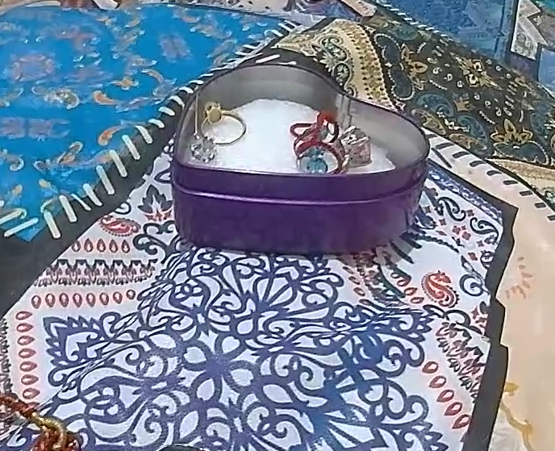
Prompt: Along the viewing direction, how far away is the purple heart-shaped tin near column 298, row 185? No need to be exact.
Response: Close to 164 mm.

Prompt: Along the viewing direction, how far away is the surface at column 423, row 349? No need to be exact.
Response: Close to 143 mm.

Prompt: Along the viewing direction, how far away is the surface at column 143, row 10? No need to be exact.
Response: Close to 356 mm.

